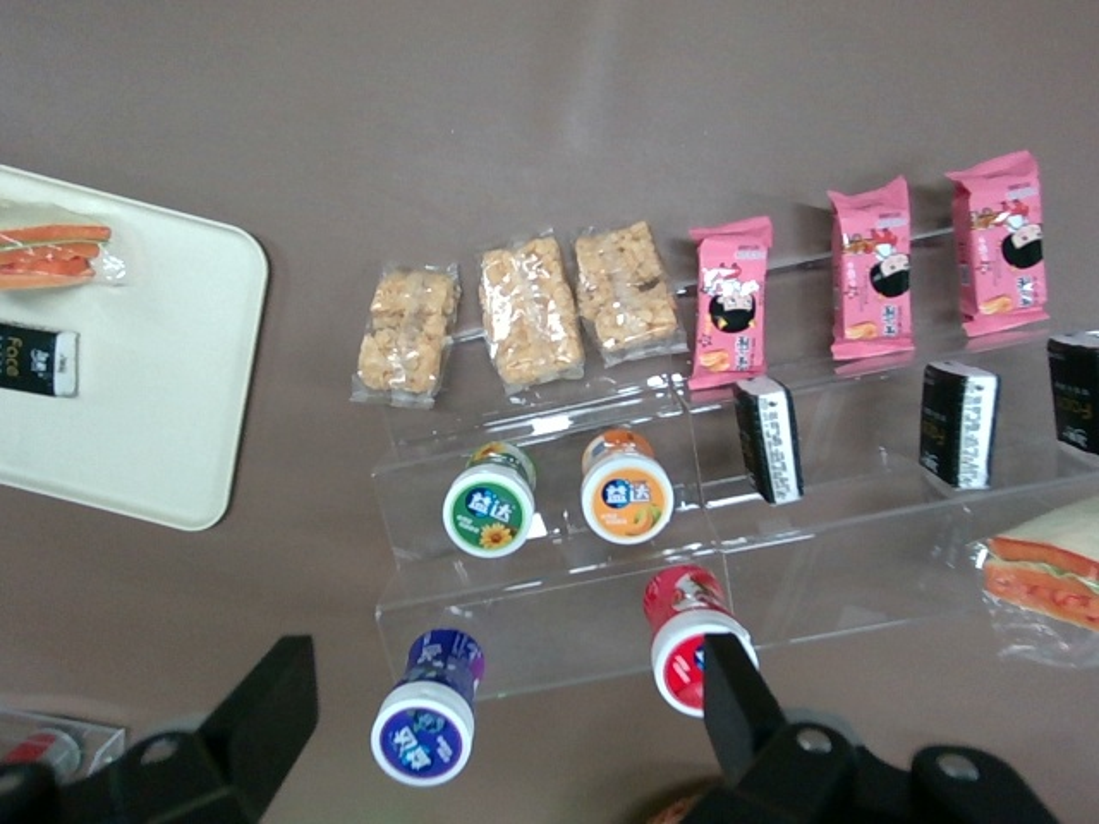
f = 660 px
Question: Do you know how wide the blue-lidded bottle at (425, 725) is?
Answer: roughly 1.9 in

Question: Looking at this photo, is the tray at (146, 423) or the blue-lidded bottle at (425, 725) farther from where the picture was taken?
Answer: the tray

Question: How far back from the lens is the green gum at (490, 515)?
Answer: roughly 15.7 in

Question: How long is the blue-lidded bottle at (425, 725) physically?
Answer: roughly 3.6 in

